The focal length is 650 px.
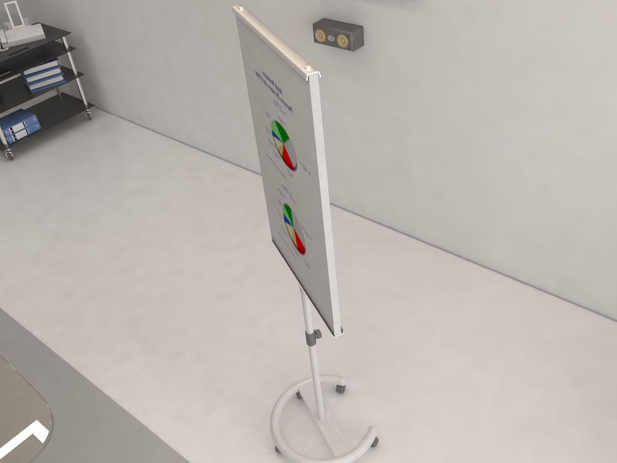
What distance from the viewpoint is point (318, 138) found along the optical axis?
1921mm

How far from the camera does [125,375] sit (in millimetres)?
3738

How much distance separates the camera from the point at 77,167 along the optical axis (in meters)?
5.63

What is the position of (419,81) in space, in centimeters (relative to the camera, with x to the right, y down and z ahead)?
(63, -86, 373)

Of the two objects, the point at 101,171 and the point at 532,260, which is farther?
the point at 101,171

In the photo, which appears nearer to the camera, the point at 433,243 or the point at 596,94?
the point at 596,94

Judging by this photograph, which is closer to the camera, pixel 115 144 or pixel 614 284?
pixel 614 284

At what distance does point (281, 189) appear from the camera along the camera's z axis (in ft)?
8.13

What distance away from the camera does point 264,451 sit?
327 centimetres

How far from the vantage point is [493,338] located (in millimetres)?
3702

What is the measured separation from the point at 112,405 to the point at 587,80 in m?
2.96

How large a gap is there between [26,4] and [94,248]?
2.81 metres

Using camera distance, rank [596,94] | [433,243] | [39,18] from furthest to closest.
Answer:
1. [39,18]
2. [433,243]
3. [596,94]

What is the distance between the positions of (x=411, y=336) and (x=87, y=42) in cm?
414

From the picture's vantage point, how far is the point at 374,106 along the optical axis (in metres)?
4.06

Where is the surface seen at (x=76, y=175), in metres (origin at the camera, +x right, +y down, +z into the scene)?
(-1.97, -0.48, 5.52)

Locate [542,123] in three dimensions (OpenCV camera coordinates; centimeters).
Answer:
(121, -56, 336)

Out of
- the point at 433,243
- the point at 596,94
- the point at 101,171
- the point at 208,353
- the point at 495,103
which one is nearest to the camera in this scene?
the point at 596,94

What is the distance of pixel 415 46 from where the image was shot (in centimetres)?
362

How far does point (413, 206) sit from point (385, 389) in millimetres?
1323

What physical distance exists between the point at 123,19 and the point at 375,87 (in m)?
2.54

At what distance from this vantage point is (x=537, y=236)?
12.4 ft

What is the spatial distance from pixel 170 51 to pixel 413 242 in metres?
2.47
